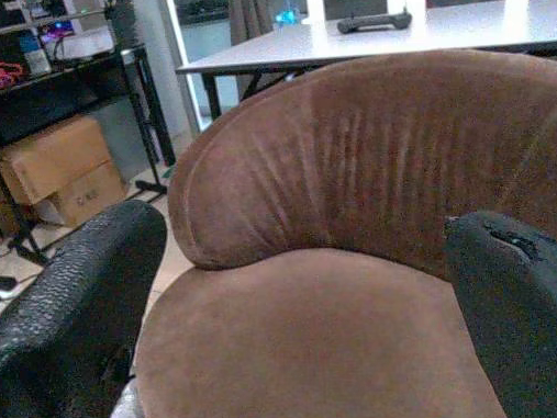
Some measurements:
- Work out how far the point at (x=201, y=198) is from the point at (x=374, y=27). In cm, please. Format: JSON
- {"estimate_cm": 70.3}
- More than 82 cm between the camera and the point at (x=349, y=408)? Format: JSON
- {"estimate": false}
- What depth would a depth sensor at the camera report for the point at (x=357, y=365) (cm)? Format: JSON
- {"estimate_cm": 62.5}
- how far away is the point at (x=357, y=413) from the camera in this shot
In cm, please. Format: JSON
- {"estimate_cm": 56.5}
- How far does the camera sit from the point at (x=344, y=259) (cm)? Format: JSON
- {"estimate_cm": 88.0}
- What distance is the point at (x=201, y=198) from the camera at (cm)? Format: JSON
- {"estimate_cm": 87.1}
